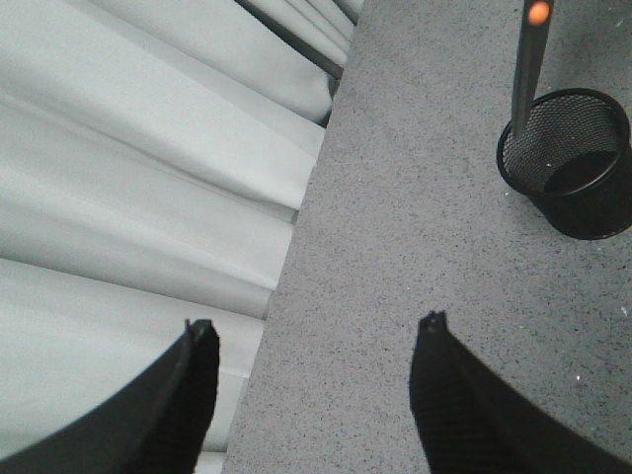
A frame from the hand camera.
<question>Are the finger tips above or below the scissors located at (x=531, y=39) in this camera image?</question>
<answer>below</answer>
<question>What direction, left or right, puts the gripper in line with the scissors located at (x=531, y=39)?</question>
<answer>right</answer>
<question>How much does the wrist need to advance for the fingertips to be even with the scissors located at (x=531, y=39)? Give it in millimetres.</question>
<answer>172 millimetres</answer>
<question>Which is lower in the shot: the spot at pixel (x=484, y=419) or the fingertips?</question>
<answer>the spot at pixel (x=484, y=419)</answer>
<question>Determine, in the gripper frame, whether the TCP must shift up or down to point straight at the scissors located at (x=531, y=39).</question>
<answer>up</answer>
